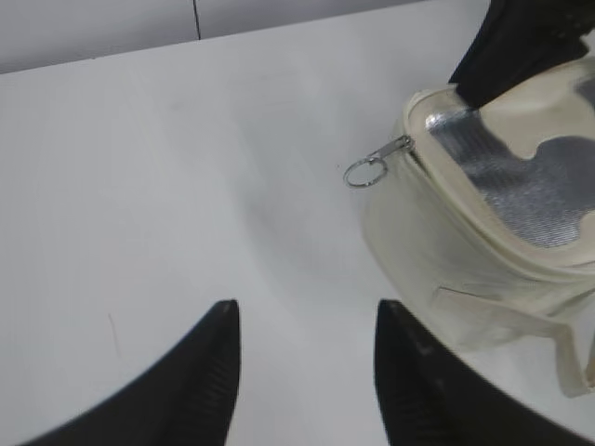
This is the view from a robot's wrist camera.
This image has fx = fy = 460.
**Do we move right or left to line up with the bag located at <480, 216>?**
Right.

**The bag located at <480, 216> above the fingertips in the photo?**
Yes.

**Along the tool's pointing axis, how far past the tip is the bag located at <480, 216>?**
About 12 centimeters.

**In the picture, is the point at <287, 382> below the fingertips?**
Yes.

